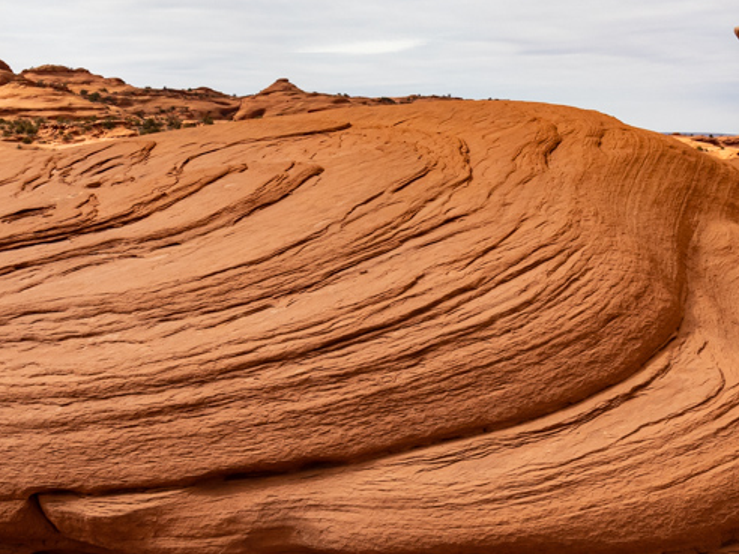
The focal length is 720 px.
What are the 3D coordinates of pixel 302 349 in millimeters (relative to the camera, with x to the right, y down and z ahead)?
(-351, 379, 3972)

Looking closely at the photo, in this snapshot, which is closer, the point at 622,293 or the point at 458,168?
the point at 622,293

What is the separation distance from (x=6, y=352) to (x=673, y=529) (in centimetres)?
376

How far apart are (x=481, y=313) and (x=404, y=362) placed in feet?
1.74

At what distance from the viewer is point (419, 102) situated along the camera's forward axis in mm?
7702

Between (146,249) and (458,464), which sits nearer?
(458,464)

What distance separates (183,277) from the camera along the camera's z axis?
4.59m

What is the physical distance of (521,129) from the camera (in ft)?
19.7

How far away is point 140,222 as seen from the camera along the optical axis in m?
5.49

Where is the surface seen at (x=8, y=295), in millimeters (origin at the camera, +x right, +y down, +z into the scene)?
(-2332, 99, 4879)

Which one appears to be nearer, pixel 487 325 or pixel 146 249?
pixel 487 325

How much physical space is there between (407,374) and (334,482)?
0.64m

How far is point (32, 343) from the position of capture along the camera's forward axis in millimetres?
4451

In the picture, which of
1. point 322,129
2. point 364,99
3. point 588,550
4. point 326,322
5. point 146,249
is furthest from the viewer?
point 364,99

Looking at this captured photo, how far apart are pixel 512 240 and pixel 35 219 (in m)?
3.78

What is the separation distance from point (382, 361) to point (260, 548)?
110 cm

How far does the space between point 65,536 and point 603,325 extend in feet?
10.1

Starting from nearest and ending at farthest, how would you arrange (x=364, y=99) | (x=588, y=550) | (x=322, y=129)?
(x=588, y=550), (x=322, y=129), (x=364, y=99)

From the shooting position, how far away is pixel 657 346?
4107 millimetres

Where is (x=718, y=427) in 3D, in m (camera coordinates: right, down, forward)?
(1.73, 0.74, 3.52)

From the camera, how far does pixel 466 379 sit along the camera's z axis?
382 centimetres

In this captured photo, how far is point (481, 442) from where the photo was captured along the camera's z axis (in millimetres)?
3719

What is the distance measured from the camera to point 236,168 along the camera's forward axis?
609 centimetres
